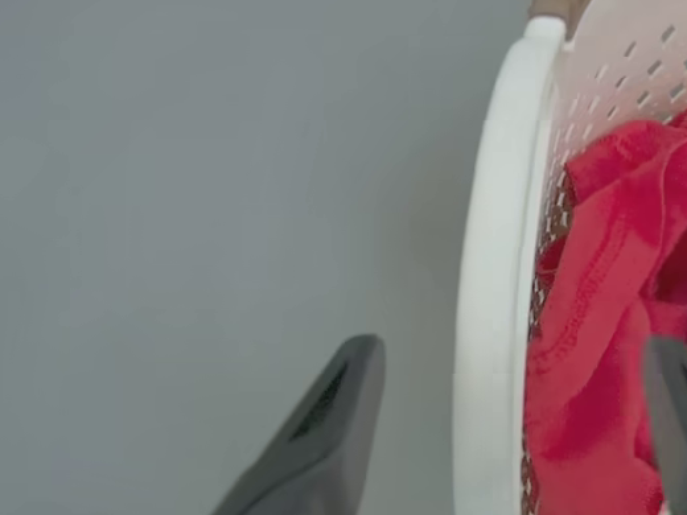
the point at 35,378 range from camera (cm) ... 25
camera depth of the point at 15,367 (cm) ... 25
camera depth of the point at 103,230 (cm) ... 26
